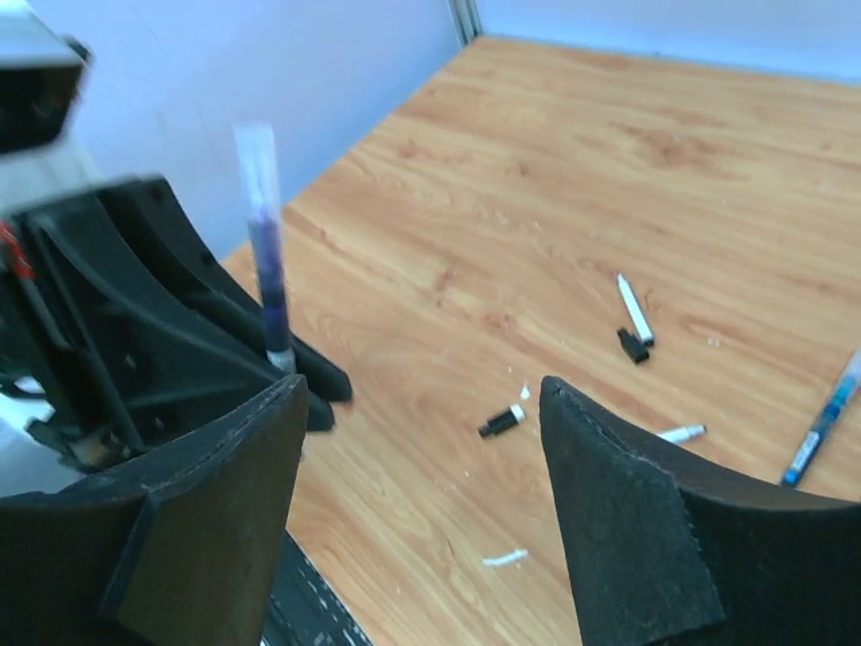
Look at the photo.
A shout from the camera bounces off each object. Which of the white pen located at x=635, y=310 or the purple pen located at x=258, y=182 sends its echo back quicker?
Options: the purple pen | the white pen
the purple pen
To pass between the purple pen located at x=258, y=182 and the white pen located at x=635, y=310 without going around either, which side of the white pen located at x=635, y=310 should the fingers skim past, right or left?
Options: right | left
left
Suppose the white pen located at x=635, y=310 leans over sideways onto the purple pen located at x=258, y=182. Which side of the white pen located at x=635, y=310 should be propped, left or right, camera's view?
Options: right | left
left
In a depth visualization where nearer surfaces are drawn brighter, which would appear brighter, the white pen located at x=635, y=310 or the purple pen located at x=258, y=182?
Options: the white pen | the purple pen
the purple pen
